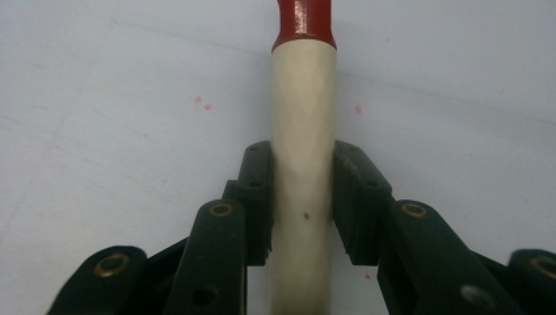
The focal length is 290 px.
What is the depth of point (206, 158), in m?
0.135
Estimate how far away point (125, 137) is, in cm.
14.0
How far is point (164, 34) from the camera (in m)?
0.157
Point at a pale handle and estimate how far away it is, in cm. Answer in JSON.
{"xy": [303, 163], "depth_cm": 8.8}
